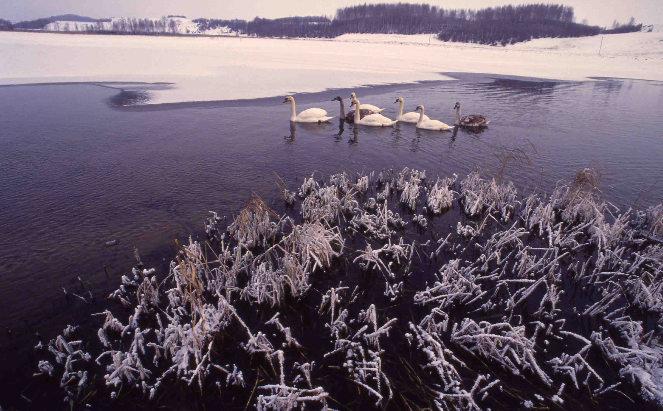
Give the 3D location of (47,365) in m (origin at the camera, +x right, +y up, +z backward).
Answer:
(-2.72, -1.53, -3.41)

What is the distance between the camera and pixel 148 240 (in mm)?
5660

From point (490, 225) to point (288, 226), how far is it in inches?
144

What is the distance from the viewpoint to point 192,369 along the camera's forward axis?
3525mm

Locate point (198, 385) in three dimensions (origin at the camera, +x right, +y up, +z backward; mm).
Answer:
(-1277, -1729, -3418)

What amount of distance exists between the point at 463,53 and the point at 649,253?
48388 mm

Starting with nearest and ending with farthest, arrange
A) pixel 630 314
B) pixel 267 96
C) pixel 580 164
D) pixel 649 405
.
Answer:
pixel 649 405
pixel 630 314
pixel 580 164
pixel 267 96

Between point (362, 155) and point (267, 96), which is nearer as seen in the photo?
point (362, 155)

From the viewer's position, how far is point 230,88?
1852 centimetres

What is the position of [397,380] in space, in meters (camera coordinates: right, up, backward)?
(0.65, -1.71, -3.49)

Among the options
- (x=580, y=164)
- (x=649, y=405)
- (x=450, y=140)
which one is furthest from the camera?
(x=450, y=140)

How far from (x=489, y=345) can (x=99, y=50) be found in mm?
40804

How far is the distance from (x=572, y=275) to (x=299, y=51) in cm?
4233

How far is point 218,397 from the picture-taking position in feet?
10.9

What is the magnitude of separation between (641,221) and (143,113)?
14814mm

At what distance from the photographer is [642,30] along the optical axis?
7900 centimetres

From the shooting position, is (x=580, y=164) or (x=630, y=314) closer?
(x=630, y=314)

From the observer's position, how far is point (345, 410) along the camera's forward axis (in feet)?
10.6

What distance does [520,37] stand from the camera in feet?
226

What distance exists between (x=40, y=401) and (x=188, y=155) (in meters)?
6.93

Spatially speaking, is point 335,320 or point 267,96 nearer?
point 335,320

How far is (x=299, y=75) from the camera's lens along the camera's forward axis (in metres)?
24.3

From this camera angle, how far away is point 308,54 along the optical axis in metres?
39.7
